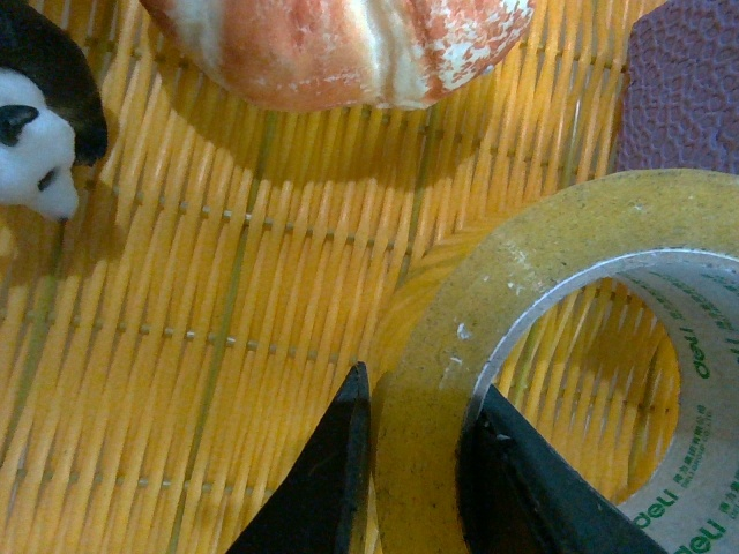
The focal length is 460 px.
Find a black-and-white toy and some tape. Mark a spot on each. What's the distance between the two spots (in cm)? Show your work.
Black-and-white toy: at (35, 128), depth ≈ 8.7 cm
Tape: at (508, 260), depth ≈ 8.0 cm
Offset in the image plane ≈ 9.1 cm
Depth offset = 8.7 − 8.0 = 0.7 cm
Straight-line distance = √(offset in the image plane² + depth offset²) = √(9.1² + 0.7²) = 9.1 cm
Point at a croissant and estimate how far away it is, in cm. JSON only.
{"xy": [348, 39], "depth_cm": 8.9}
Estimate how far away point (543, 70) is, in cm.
13.9
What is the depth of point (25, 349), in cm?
11.7
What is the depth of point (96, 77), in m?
0.119
